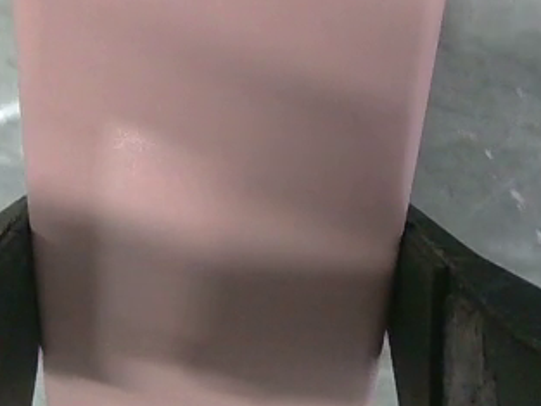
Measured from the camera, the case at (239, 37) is 10.6 cm away.
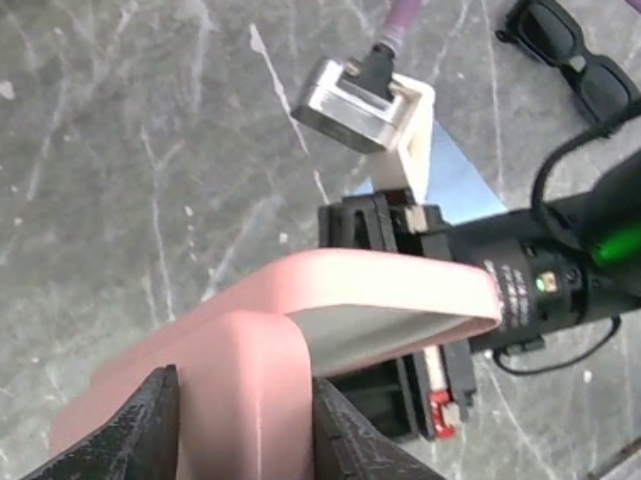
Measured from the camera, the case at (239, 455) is 12.5 cm away.
